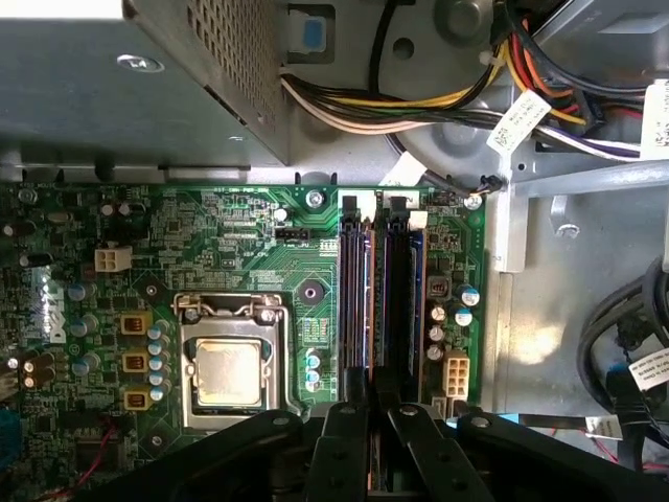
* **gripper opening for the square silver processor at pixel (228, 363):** 3.0 cm
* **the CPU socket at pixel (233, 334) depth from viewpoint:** 19.2 cm
